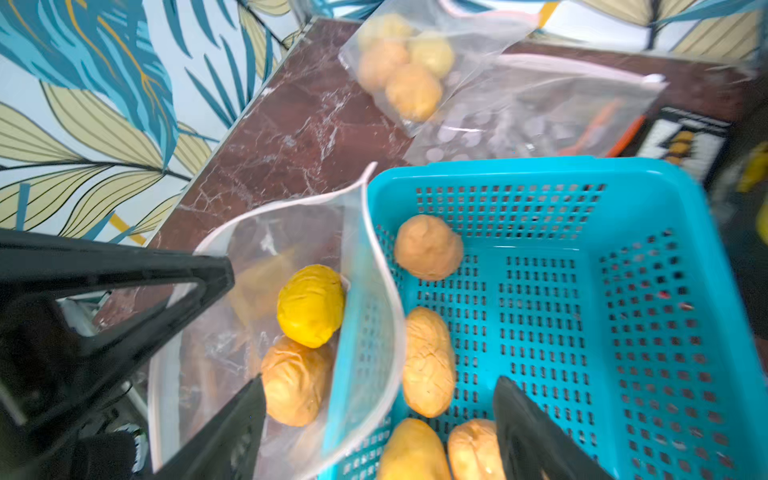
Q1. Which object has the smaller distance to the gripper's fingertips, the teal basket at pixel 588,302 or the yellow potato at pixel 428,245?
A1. The yellow potato

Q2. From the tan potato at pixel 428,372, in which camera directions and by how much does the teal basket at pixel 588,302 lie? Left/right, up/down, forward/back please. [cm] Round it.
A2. Right: 17 cm, then up: 5 cm, then forward: 4 cm

